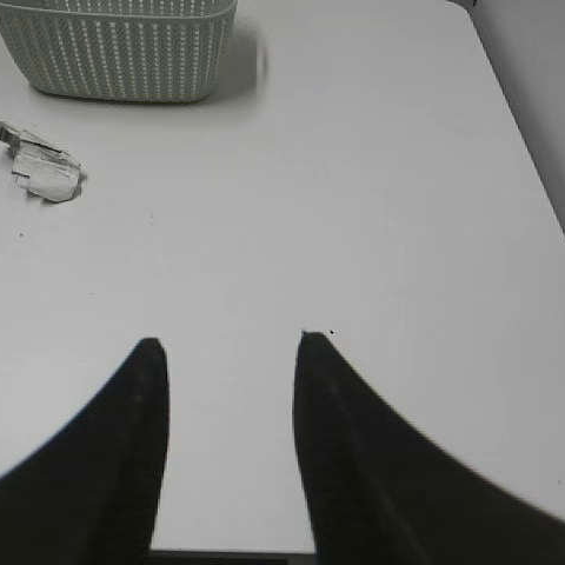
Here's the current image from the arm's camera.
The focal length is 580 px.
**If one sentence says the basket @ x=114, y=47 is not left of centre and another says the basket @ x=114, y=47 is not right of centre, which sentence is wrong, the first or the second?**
the first

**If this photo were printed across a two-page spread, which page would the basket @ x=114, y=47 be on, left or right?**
left

